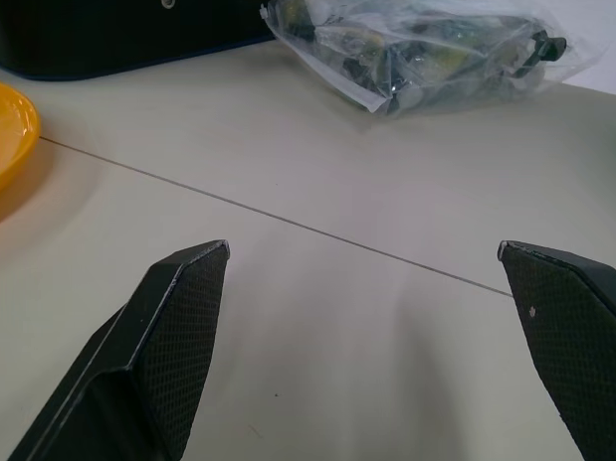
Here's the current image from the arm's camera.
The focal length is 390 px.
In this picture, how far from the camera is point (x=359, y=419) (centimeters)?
Close to 13 centimeters.
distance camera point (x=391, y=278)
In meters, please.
Point (x=391, y=278) sits about 0.19 meters away.
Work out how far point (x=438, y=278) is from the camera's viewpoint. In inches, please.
The camera is 7 inches from point (x=438, y=278).
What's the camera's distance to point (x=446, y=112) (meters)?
It's 0.37 meters away.
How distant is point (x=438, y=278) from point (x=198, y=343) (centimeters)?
About 14 centimeters apart.
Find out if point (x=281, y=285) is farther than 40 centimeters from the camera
No
